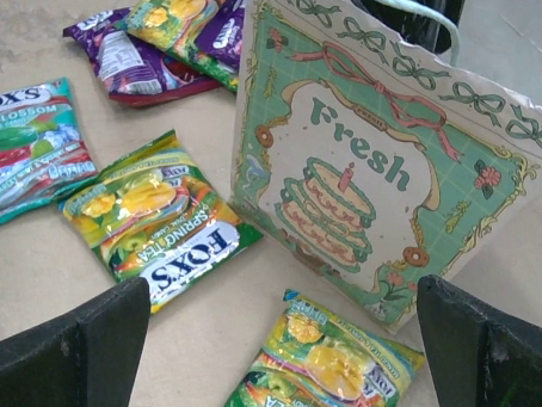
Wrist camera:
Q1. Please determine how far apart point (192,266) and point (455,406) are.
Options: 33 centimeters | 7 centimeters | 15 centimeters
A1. 33 centimeters

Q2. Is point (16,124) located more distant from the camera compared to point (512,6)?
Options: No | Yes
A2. Yes

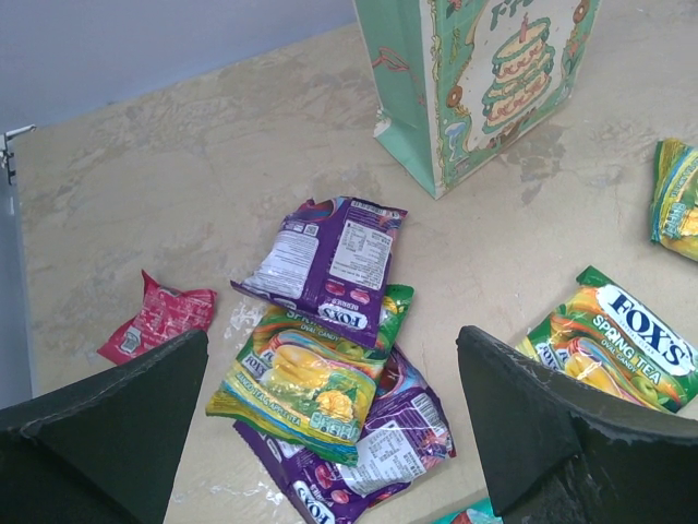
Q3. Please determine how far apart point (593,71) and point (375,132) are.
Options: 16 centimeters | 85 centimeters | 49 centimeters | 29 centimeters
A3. 29 centimeters

